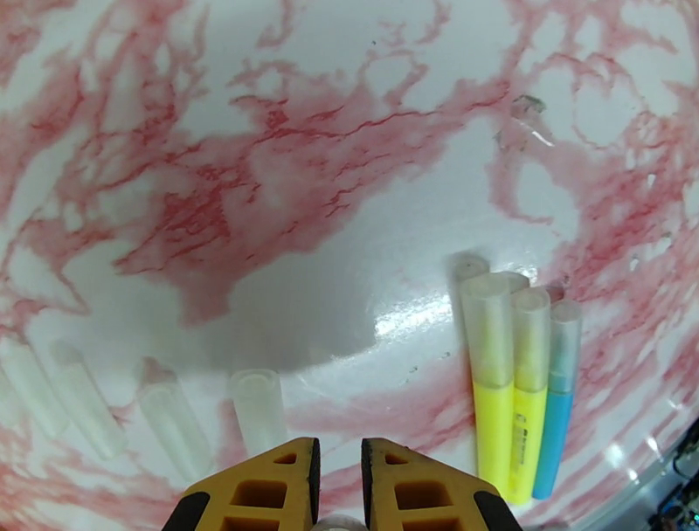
In this picture, how far from the camera is the point at 315,13, in millimeters? Leave out the unit.

75

In this picture, how far from the camera is the point at 452,443, in millimeters? Leave out the unit.

136

In this picture, how far from the camera is the point at 348,88, in millimeters? Leave out the unit.

84

In this picture, how far from the camera is the point at 535,92, in millimeters? Leave out the unit.

89

In this picture, how far from the camera is the point at 397,388, in millimeters? Leave out the unit.

120

In this picture, how far from the camera is the point at 374,189, in millimeters? Leave out the unit.

94

Report the depth value at the point at 605,431. Use millimeters. Leave out the unit.

166

